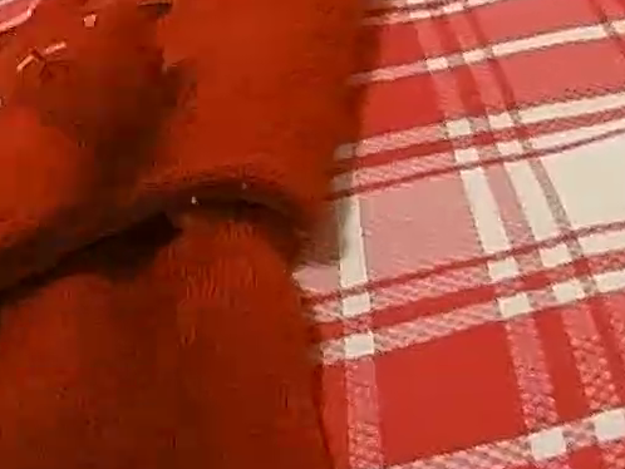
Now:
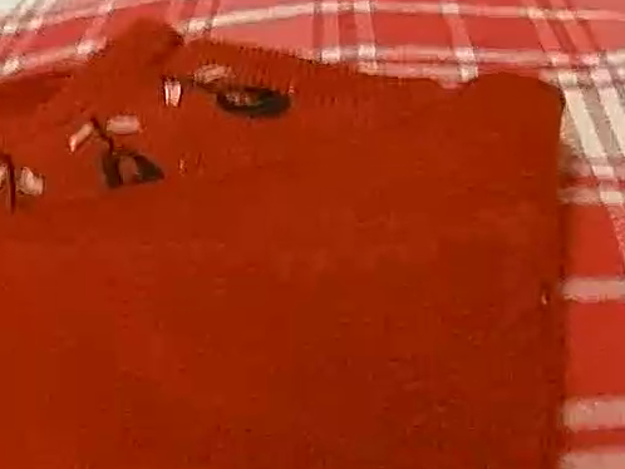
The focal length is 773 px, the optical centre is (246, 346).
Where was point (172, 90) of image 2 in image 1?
[90, 18]
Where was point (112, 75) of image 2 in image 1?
[46, 20]
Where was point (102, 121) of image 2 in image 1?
[40, 50]
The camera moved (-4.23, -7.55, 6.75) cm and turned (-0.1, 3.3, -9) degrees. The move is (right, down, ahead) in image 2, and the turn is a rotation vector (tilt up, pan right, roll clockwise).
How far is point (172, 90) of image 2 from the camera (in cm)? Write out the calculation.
Match in image 1: (90, 18)
Lens distortion: too large to triangulate
Estimated depth ≈ 27.2 cm
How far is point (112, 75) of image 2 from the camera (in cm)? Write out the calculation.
Match in image 1: (46, 20)
Lens distortion: too large to triangulate
Estimated depth ≈ 28.6 cm
